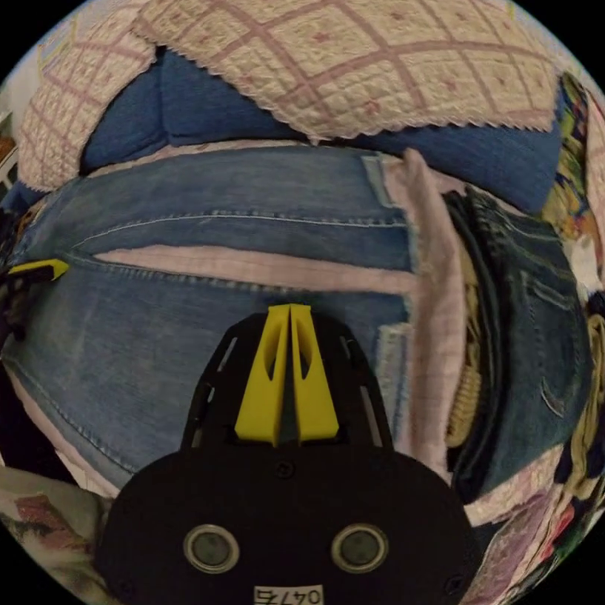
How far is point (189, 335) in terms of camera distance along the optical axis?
0.19 meters

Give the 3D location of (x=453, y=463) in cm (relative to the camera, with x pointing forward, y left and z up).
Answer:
(12.8, -14.3, -14.9)

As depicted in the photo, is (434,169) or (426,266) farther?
(434,169)

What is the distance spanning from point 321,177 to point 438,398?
0.33m

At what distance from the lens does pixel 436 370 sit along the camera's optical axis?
0.507 ft

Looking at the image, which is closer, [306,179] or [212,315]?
[212,315]

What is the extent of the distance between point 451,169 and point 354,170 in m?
0.23

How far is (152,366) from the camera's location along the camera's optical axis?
174 mm

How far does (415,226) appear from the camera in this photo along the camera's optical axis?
23.8cm

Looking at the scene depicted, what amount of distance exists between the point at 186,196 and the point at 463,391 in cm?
42.7

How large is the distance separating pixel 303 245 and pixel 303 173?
0.15 metres

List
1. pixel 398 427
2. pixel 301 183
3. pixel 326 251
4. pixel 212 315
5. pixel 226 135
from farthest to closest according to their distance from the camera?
pixel 226 135
pixel 301 183
pixel 326 251
pixel 212 315
pixel 398 427

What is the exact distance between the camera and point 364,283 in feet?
0.72

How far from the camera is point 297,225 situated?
25.0 cm

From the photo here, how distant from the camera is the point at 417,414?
15.9 centimetres

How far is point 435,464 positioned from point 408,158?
398 mm

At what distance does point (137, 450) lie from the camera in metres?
0.14

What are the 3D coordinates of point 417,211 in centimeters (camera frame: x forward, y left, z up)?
(24.3, -15.5, 12.3)

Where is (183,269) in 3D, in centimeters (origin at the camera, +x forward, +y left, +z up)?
(22.0, 13.9, 3.9)

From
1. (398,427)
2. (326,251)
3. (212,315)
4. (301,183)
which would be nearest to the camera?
(398,427)

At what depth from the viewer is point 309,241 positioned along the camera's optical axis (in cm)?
24.1

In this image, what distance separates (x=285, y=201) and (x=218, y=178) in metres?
0.13

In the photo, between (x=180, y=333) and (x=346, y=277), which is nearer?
(x=180, y=333)
